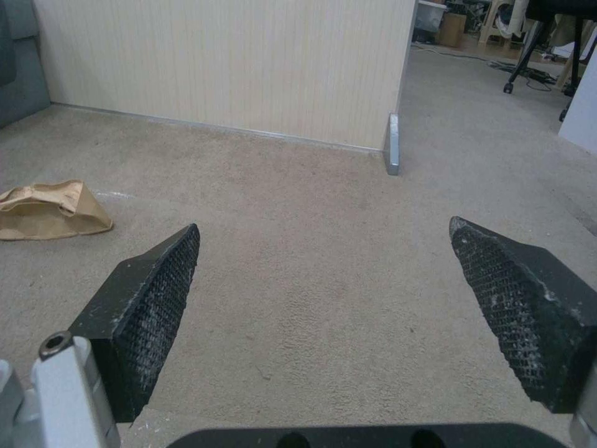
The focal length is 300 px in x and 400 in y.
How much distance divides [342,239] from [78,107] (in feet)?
3.46

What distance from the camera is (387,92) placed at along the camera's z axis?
101.7 centimetres

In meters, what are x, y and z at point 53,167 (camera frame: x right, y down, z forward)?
(-0.663, -0.118, 0.809)

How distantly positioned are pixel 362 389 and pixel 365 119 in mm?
771

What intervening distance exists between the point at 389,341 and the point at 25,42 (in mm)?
1289

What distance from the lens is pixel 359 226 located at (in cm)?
76.1

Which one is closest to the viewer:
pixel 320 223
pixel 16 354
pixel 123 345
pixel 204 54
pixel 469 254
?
pixel 123 345

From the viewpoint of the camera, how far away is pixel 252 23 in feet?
3.16

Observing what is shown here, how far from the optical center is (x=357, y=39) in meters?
0.96

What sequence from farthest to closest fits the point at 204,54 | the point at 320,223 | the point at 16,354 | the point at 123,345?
the point at 204,54, the point at 320,223, the point at 16,354, the point at 123,345

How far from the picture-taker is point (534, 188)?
101.6 cm

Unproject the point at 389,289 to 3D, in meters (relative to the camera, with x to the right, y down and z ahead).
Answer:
(0.184, 0.097, 0.615)

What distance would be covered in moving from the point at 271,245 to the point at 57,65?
99.8 cm

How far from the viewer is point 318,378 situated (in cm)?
46.6

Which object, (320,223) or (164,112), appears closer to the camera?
(320,223)

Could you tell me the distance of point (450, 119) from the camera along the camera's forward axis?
144.5 cm

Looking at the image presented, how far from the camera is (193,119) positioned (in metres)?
1.11

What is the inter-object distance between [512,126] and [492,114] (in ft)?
0.43

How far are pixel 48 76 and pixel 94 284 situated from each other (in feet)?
2.92

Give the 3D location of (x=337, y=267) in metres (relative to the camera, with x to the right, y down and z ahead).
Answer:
(0.081, 0.067, 0.646)

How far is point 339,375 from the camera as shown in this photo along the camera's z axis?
47.2 centimetres

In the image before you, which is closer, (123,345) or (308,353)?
(123,345)

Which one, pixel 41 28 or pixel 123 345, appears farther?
pixel 41 28
